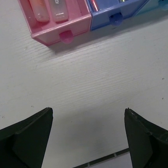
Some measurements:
Input: gripper pushed 10 cm where it points... still short of the dark blue container at (112, 18)? (yes/no)
Output: Yes.
Input: Does the direction the gripper faces take it within 3 cm of the pink-red container at (58, 32)? (yes/no)
Output: No.
Input: Is the dark blue container at (112, 18) left or right of the gripper, and by how much?
Output: Right by 3.0 cm.
